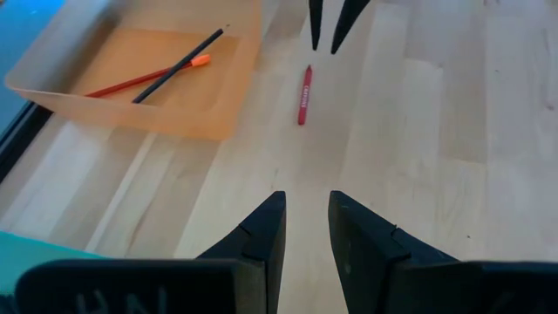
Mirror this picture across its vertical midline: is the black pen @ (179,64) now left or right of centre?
Right
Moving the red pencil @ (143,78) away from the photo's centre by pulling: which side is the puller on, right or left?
Left
